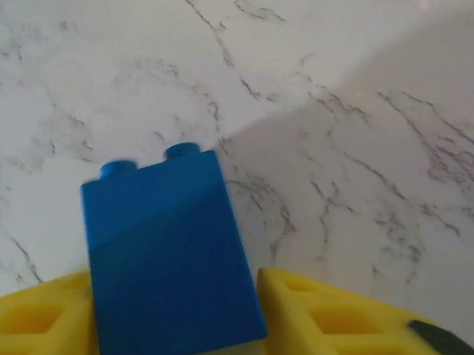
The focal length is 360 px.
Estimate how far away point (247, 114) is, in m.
0.11
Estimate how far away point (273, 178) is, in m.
0.11
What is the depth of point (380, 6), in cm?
12.1
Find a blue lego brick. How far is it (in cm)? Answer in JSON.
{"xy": [173, 290], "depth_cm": 7.1}
